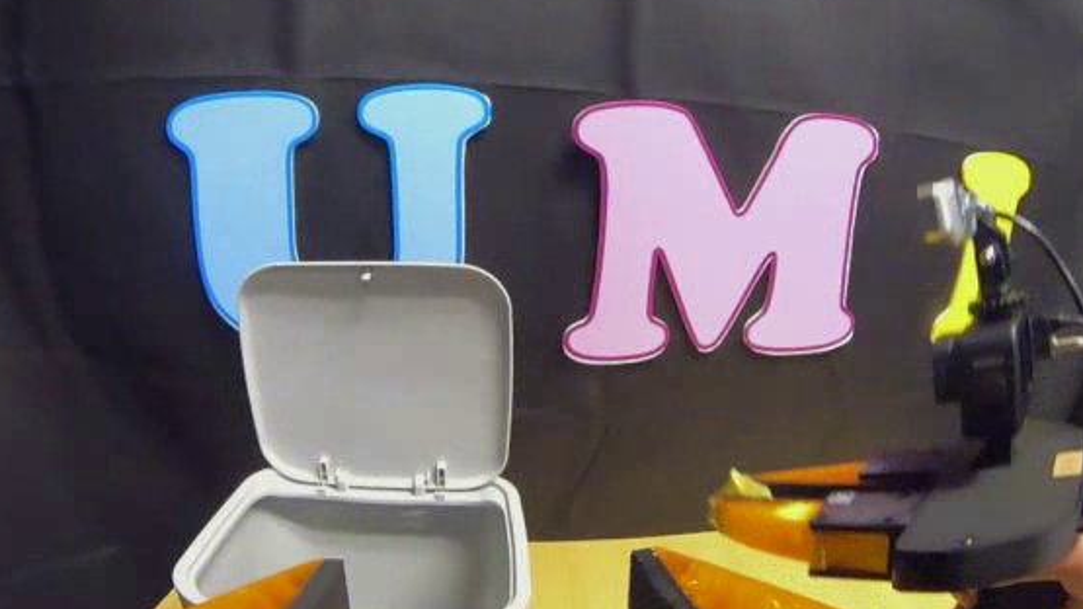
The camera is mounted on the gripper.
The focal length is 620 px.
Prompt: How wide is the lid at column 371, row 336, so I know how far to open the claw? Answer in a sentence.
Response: It measures about 20.1cm.

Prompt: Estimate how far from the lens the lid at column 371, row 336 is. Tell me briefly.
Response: Somewhere near 43.7cm.

